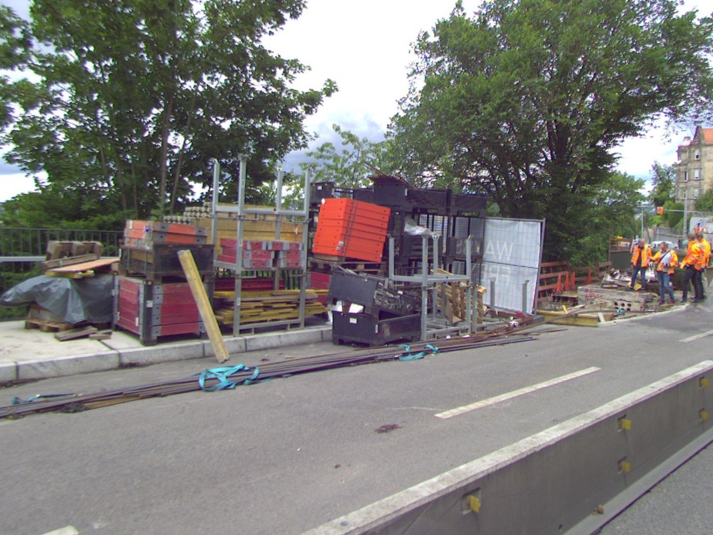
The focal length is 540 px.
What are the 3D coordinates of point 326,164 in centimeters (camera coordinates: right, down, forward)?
(-105, -350, 1897)

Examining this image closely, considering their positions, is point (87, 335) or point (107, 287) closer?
point (87, 335)

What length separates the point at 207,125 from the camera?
10818 millimetres

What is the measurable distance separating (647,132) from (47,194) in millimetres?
24872

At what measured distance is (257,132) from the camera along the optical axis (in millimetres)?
11356

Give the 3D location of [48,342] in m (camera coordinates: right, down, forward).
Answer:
(-3.77, 0.88, 6.61)

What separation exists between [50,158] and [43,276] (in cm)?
430

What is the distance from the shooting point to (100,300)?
7351mm

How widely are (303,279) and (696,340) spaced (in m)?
6.13

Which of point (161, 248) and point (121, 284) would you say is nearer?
point (161, 248)

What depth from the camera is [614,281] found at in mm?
18294

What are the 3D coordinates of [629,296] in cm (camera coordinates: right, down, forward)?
(868, 88, 1731)

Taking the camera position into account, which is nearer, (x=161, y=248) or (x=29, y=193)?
(x=161, y=248)

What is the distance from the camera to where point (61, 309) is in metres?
6.97

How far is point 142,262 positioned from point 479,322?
5564 mm

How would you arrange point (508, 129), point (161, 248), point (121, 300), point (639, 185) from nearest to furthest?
1. point (161, 248)
2. point (121, 300)
3. point (508, 129)
4. point (639, 185)

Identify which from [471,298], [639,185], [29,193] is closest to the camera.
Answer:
[471,298]

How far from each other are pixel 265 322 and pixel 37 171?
6.00m

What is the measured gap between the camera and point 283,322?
314 inches

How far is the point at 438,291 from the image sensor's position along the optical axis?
10.4m

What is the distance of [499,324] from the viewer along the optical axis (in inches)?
397

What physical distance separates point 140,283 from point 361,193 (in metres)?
5.19

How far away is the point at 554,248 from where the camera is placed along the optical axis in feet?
73.2
